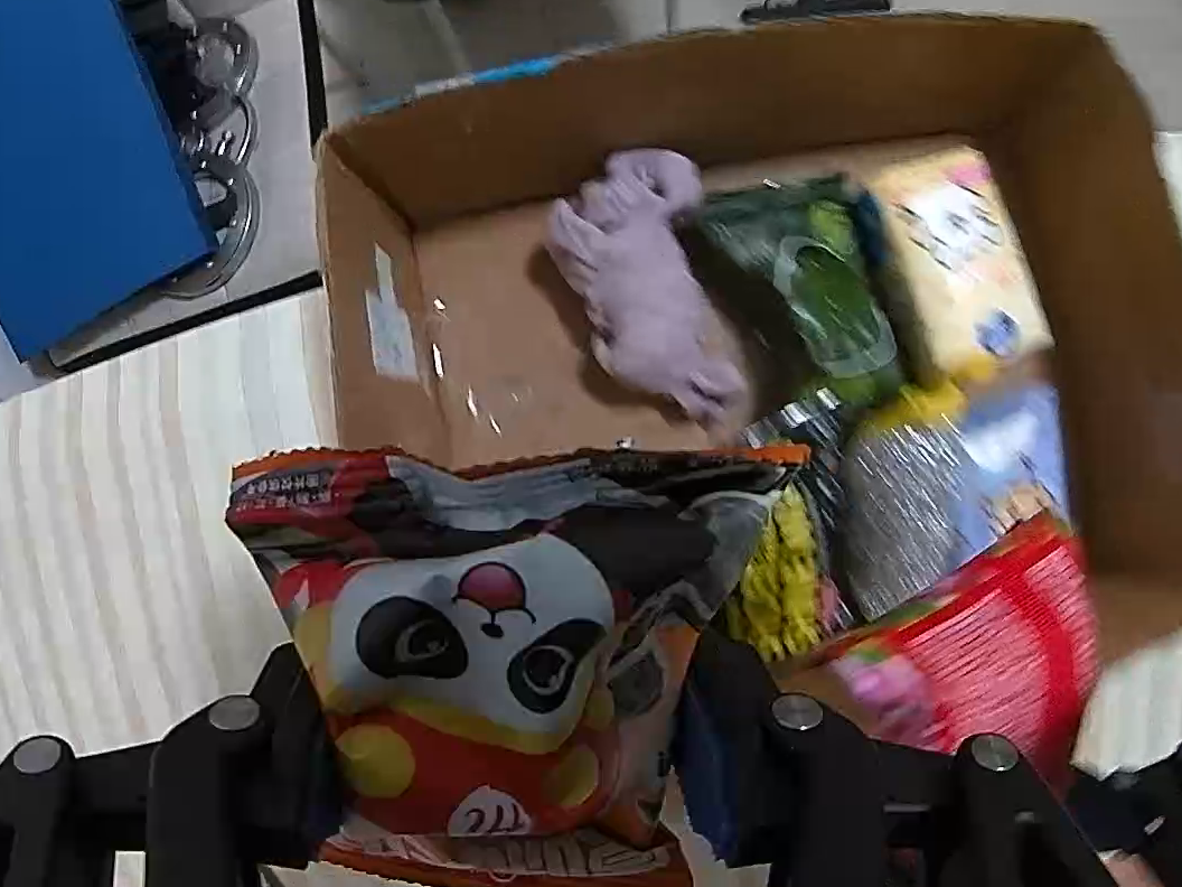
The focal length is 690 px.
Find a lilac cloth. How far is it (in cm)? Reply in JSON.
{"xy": [646, 291], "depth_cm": 25.8}
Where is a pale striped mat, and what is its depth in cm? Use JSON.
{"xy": [81, 538], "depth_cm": 35.0}
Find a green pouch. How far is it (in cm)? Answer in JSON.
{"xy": [819, 280], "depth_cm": 25.3}
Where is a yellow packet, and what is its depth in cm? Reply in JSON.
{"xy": [971, 269], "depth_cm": 23.3}
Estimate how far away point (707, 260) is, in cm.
28.1
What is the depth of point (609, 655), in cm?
8.1
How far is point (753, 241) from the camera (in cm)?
26.3
